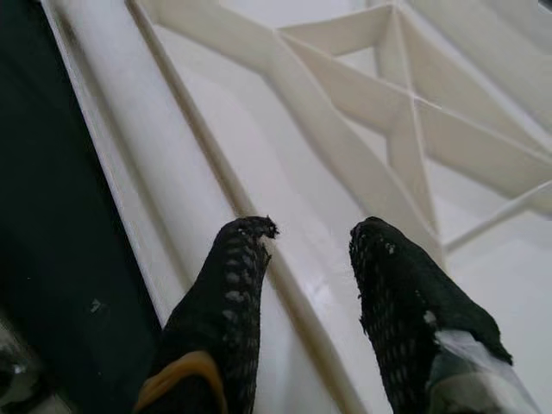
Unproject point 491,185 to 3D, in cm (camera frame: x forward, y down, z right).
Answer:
(17.1, -0.9, 10.6)

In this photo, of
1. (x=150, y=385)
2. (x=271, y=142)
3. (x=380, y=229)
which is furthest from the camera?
(x=271, y=142)

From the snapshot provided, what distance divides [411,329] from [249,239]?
0.041 meters

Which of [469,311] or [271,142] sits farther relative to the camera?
[271,142]

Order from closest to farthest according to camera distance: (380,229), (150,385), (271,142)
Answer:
(150,385)
(380,229)
(271,142)

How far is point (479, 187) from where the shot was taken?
172mm

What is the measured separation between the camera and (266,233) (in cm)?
9.1

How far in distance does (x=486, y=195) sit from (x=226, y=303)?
0.510 feet

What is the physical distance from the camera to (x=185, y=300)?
0.065m

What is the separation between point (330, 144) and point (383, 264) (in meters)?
0.098

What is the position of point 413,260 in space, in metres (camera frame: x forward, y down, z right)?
(0.070, 0.012, 0.028)

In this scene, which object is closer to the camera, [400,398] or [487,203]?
[400,398]

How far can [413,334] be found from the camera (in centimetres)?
6.0

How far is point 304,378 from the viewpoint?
0.345 feet

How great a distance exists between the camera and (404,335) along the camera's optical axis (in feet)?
0.205

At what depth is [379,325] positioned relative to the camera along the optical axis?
0.234 feet

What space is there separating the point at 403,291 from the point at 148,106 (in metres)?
0.126

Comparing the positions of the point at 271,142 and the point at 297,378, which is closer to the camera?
the point at 297,378

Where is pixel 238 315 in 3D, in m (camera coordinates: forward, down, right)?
(0.063, 0.020, -0.007)

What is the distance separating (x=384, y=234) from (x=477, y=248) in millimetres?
97

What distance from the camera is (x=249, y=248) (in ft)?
0.266

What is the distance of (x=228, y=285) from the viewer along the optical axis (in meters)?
0.066

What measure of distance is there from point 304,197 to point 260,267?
6.9 cm
